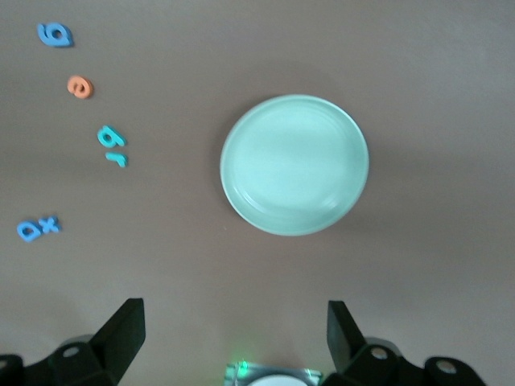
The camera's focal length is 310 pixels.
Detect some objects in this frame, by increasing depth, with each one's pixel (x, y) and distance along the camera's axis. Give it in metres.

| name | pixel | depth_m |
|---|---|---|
| blue plastic letter | [55, 34] | 0.369 |
| blue plastic letter | [108, 137] | 0.421 |
| blue plastic letter | [121, 160] | 0.427 |
| turquoise plate | [292, 165] | 0.438 |
| blue plastic letter | [50, 224] | 0.465 |
| blue plastic letter | [29, 231] | 0.477 |

